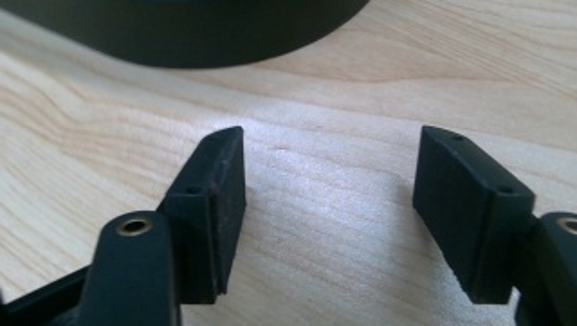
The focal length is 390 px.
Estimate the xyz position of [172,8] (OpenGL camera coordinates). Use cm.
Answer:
(-3.2, 4.3, -10.6)

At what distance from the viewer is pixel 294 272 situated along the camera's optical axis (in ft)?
0.331

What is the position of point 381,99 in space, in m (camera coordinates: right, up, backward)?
(0.030, 0.020, -0.124)

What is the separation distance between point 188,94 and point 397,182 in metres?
0.072

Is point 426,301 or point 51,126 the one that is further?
point 51,126

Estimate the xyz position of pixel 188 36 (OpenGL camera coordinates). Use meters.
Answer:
(-0.030, 0.038, -0.117)

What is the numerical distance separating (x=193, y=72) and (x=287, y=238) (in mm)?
66

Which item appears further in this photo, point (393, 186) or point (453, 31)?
point (453, 31)

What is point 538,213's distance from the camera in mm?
106

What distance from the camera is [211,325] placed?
3.79 inches

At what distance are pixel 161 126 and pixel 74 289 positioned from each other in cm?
6.4

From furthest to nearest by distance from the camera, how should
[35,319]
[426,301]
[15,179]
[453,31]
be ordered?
[453,31] > [15,179] > [426,301] > [35,319]

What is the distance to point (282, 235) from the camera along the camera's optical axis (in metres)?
0.106

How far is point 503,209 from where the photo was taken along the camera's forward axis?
0.067 metres

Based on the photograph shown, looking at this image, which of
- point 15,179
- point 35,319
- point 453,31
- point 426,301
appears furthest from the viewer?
point 453,31

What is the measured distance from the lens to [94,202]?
0.368 ft

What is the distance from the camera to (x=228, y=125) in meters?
0.122

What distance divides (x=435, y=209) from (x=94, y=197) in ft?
0.302

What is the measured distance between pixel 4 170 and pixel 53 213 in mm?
24

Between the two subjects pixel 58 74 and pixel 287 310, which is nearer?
pixel 287 310

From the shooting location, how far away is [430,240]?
0.340 ft

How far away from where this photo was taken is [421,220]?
0.106 meters
